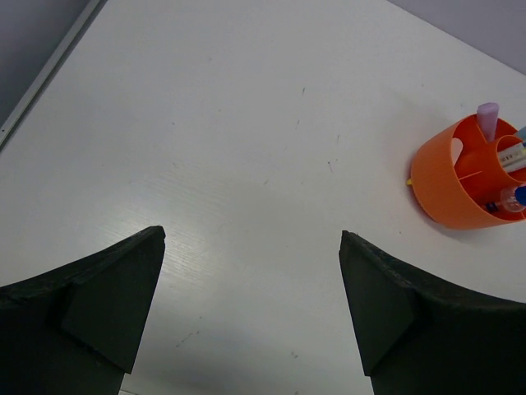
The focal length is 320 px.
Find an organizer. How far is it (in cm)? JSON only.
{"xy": [449, 192], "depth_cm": 40.2}
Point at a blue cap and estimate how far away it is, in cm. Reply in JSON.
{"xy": [521, 191], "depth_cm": 37.3}
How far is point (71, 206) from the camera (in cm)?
35.5
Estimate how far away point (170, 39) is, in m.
0.442
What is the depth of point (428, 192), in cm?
43.3
